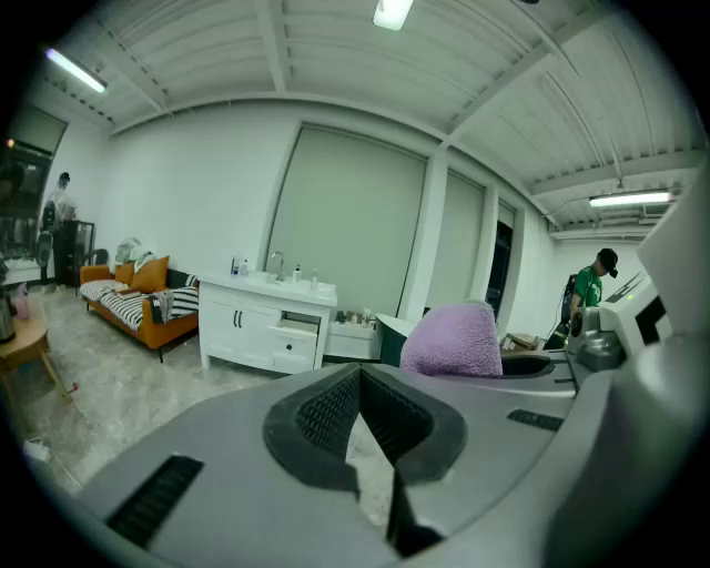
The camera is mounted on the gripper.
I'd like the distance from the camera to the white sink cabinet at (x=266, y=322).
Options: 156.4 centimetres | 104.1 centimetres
104.1 centimetres
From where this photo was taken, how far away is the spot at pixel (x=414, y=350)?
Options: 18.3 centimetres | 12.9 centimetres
12.9 centimetres
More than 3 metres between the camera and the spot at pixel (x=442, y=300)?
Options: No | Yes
No
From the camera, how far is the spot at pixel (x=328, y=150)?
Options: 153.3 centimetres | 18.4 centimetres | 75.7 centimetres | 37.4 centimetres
153.3 centimetres
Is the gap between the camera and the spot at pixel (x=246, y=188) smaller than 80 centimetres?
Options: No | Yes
No
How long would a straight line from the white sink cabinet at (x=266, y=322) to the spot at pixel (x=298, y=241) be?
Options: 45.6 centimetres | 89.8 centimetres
89.8 centimetres
